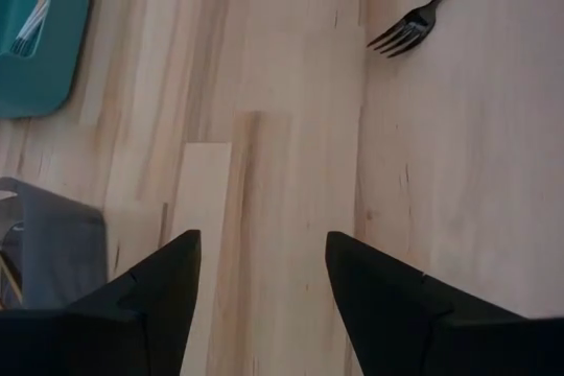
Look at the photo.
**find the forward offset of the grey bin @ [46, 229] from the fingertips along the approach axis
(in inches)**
4.3 inches or so.

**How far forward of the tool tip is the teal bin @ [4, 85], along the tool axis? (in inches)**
Roughly 7.4 inches ahead of the tips.

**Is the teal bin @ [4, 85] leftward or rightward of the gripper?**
Left.

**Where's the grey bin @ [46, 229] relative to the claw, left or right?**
Left for the grey bin @ [46, 229].

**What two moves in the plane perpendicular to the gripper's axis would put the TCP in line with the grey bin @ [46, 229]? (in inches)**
Move the gripper 5.5 inches left and 1.8 inches down.

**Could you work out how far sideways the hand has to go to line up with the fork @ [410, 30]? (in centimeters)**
Approximately 10.9 centimeters right.

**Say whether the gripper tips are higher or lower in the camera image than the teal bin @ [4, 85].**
The gripper tips are lower in the camera image.

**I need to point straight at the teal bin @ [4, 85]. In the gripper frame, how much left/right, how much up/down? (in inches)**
Move 7.9 inches left and 1.7 inches up.

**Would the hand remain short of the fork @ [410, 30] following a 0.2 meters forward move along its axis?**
no

